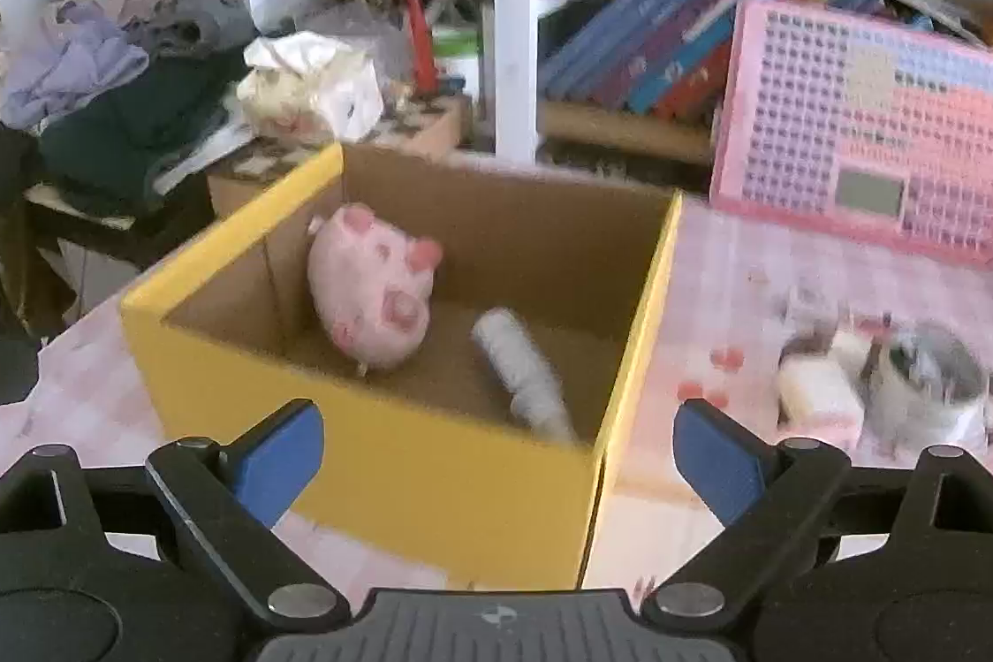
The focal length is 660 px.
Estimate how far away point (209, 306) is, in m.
0.353
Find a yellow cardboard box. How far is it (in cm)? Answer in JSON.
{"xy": [430, 471], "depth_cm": 25.7}
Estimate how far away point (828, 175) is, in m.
0.580
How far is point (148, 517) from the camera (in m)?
0.073
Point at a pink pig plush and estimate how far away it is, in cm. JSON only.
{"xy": [372, 275], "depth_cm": 41.0}
